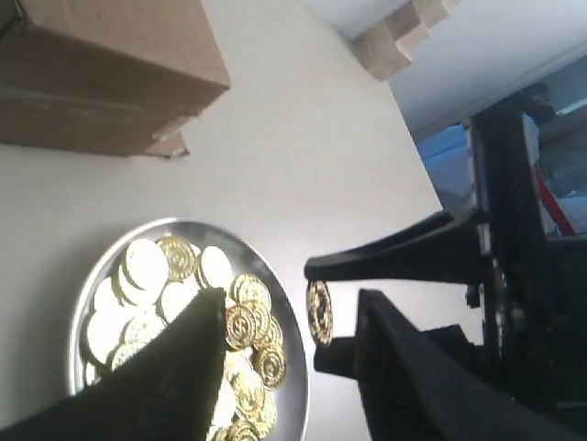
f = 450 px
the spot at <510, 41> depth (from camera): 118.0cm.
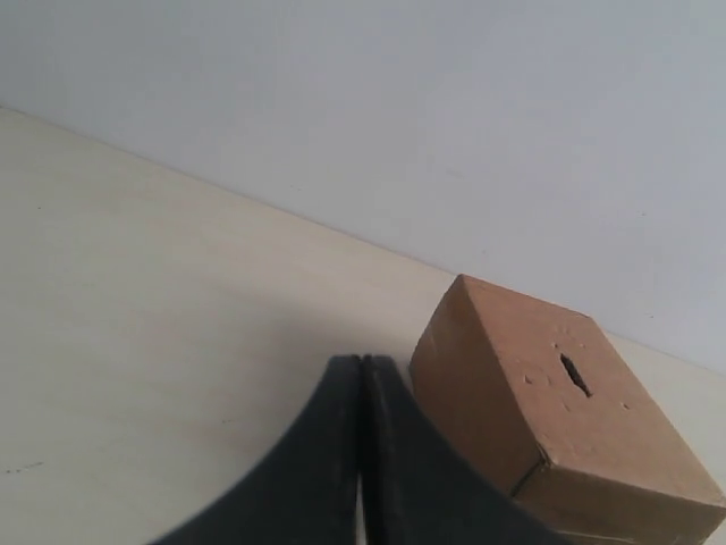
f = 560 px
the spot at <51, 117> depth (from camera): 64.4cm.
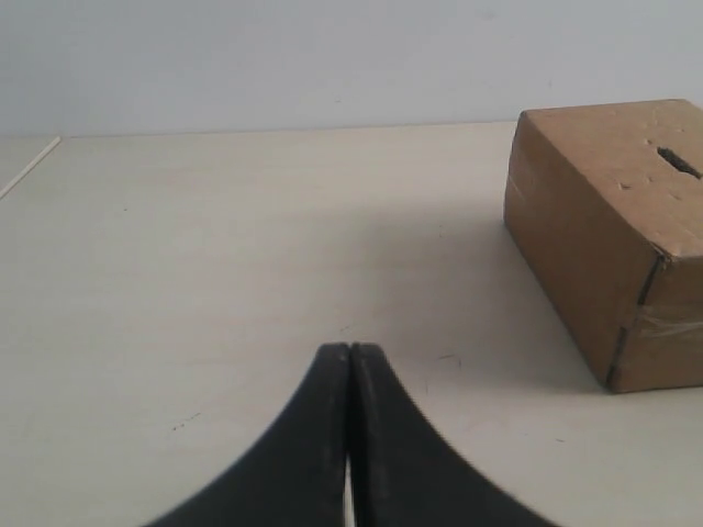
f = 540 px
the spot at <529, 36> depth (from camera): 61.2cm.
